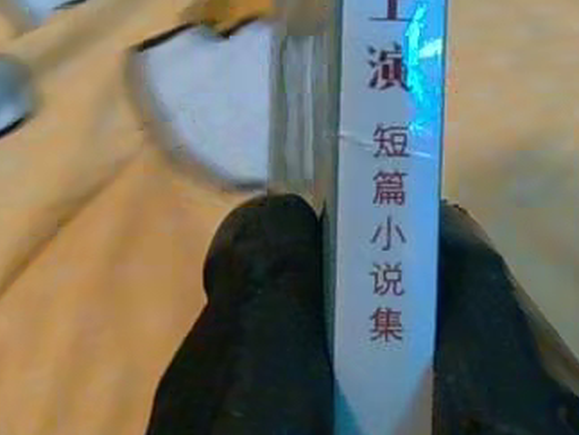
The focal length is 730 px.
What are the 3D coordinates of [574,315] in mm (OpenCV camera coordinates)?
(103, 36, 264)

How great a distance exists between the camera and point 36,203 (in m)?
0.31

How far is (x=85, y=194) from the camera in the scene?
31.2 cm

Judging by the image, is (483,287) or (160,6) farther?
(160,6)

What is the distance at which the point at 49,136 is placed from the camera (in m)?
0.33

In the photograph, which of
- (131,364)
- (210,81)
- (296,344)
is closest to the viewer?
(296,344)

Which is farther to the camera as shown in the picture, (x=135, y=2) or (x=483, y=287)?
(x=135, y=2)

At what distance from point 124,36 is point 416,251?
337 millimetres

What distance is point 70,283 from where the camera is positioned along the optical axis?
11.31 inches

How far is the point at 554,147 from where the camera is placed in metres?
0.31

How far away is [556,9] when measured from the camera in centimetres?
37.2

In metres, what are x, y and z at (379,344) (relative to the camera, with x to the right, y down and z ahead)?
(0.008, 0.012, 0.068)

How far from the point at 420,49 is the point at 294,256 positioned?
26 mm

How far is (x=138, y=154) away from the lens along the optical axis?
0.32 meters

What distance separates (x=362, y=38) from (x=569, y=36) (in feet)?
1.07

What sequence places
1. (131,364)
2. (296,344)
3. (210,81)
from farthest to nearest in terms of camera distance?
(210,81) > (131,364) > (296,344)

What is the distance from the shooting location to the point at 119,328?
0.28m

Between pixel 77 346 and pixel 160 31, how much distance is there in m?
0.18

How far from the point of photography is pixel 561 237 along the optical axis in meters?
0.28

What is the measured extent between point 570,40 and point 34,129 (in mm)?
261

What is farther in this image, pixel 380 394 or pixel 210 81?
pixel 210 81

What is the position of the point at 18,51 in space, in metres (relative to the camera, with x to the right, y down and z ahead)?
(-0.138, -0.085, 0.370)
